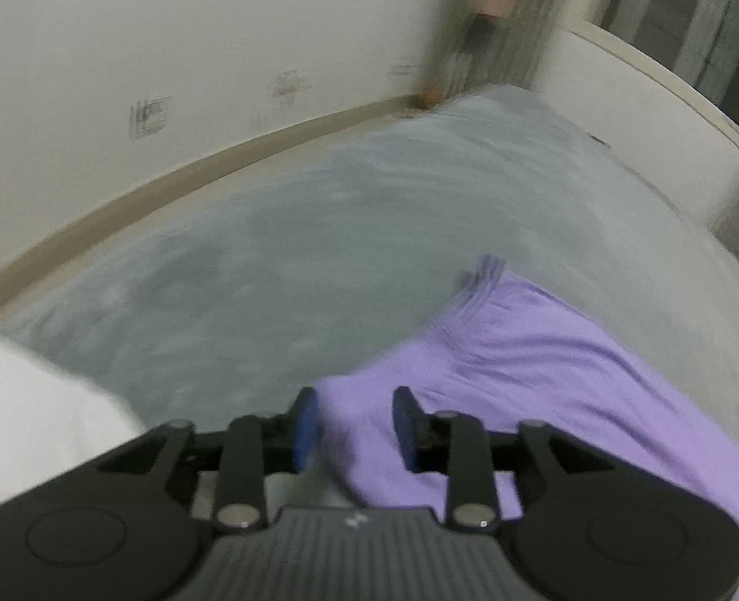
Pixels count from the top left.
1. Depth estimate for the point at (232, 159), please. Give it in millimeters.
1114
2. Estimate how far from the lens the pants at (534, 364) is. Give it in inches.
11.4
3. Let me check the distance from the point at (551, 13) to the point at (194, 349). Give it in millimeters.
2331
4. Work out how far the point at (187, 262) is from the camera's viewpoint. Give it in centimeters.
24.8
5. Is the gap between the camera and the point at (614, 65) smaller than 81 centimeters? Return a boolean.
false
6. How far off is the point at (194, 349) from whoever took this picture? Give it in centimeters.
20.8
